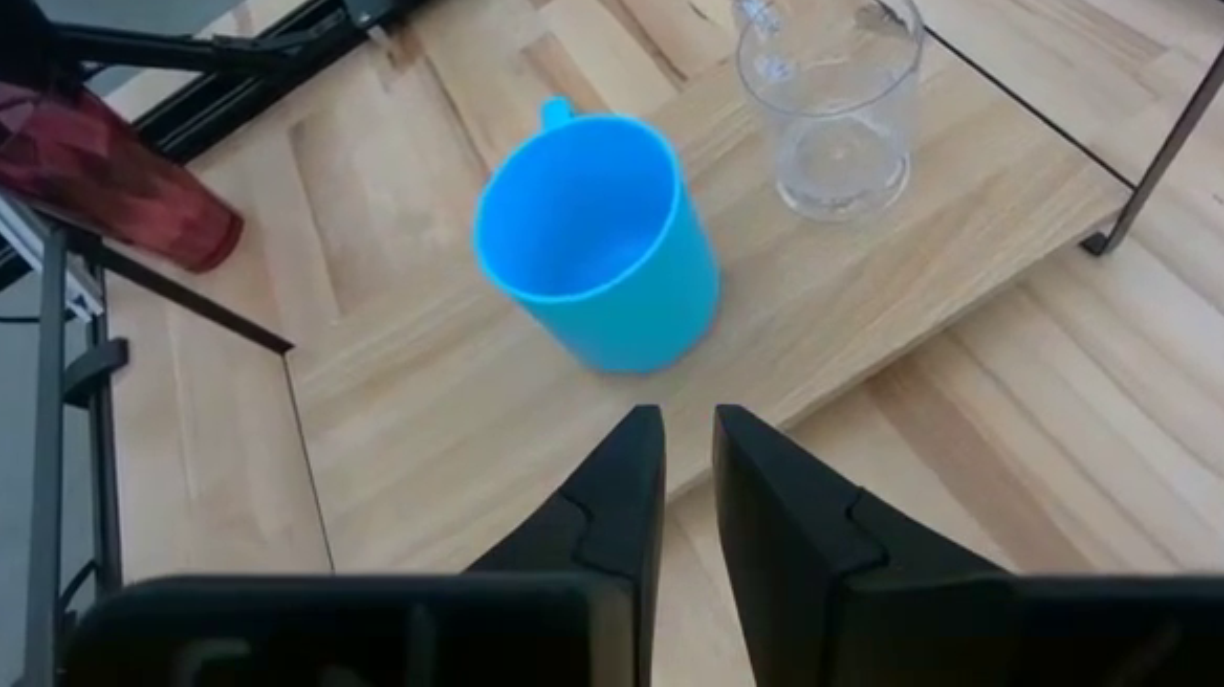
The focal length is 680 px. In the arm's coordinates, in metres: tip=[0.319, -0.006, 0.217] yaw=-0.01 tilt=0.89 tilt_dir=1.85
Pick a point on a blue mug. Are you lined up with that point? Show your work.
Blue mug: at (592, 248)
Spot straight below the gripper: (828, 583)
Offset right in the image ≈ -0.092 m
Offset up in the image ≈ 0.153 m
Image right, in the arm's axes = (cos(yaw), sin(yaw)) = (cos(-0.01), sin(-0.01)) = (1.000, -0.010)
Image up, in the arm's axes = (-sin(yaw), cos(yaw)) = (0.010, 1.000)
Move = offset right × image right + offset up × image up = -0.092 × (1.000, -0.010) + 0.153 × (0.010, 1.000) = (-0.090, 0.154) m
New position = tip + move = (0.319, -0.006) + (-0.090, 0.154) = (0.229, 0.148) m
Distance to move = √((-0.090)² + 0.154²) = 0.178 m
Lined up (within 0.02 m)? 0.178 ≥ 0.02, so no
